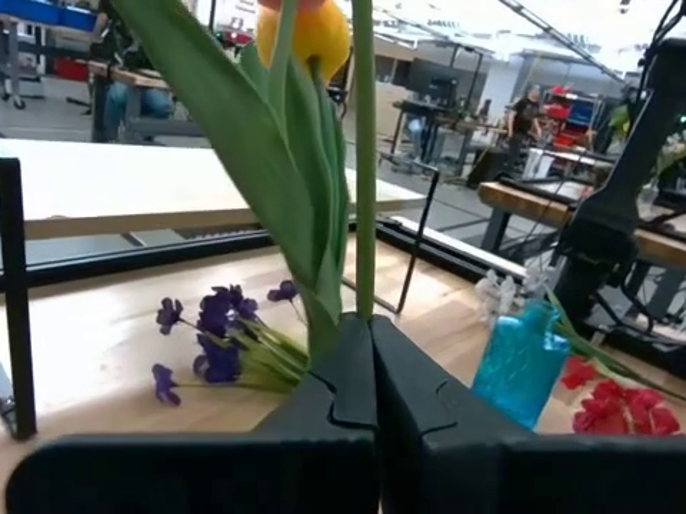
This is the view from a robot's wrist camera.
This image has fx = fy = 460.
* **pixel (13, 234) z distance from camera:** 9 inches
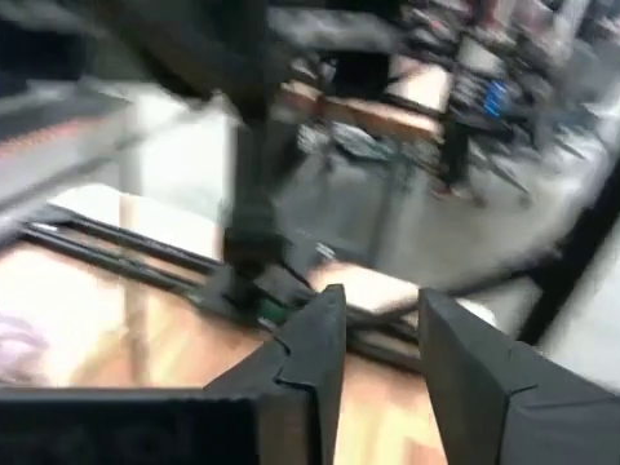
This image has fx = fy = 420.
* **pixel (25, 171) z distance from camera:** 102 inches
